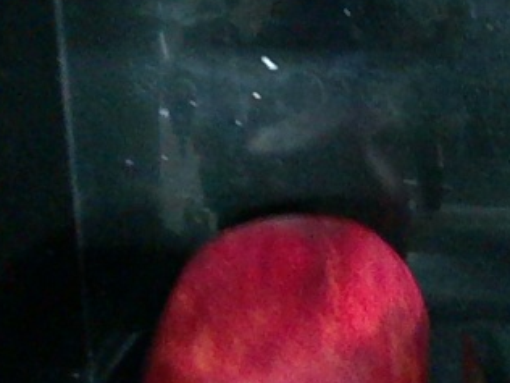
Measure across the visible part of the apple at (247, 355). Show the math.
Physical size ≈ 6.3 cm
Opposite edges: (149, 355), (428, 355)
Size in the image = 428 - 149 = 279 px
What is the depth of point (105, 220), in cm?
17.8
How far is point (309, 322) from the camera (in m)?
0.131
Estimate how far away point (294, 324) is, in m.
0.130
